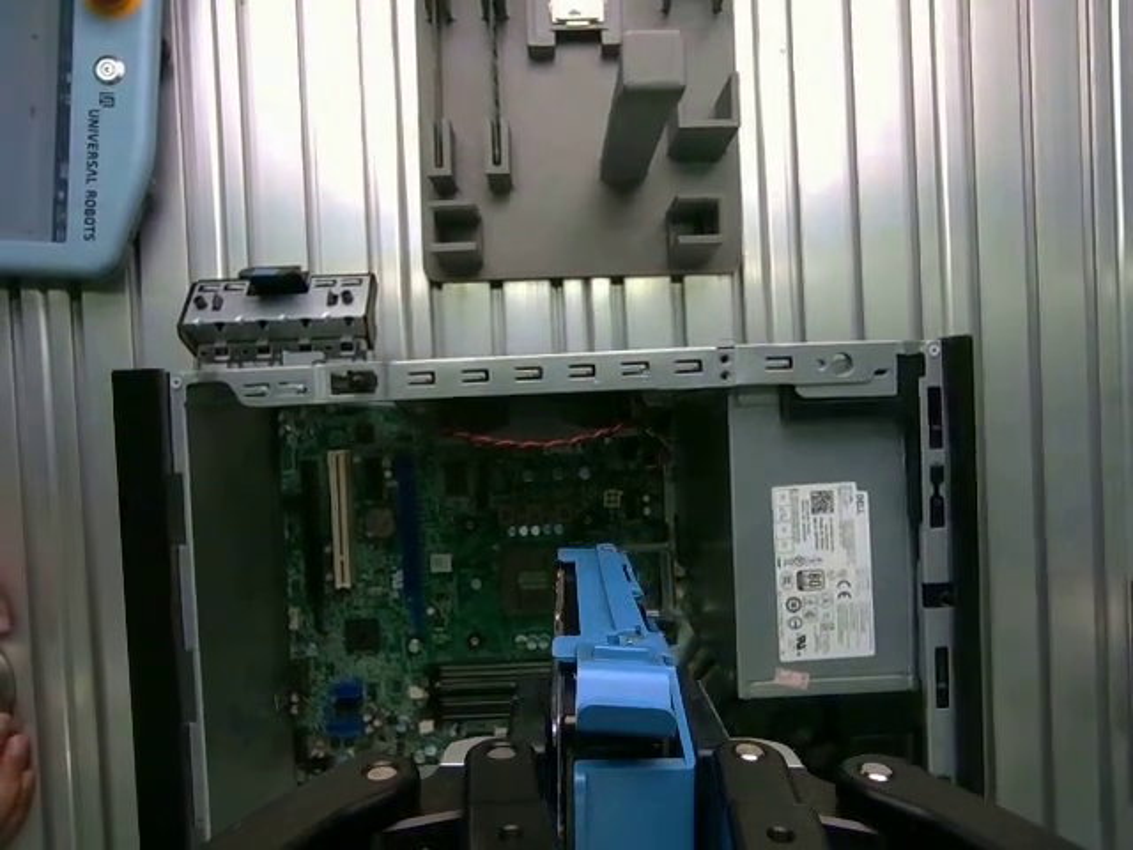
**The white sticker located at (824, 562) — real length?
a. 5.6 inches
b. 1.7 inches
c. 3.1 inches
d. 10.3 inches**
c

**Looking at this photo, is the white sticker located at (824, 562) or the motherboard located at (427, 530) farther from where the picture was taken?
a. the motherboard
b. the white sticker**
a

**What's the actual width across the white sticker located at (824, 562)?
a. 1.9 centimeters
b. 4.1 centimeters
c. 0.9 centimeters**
b

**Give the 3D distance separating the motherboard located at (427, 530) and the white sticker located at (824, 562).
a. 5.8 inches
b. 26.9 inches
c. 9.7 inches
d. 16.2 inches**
c

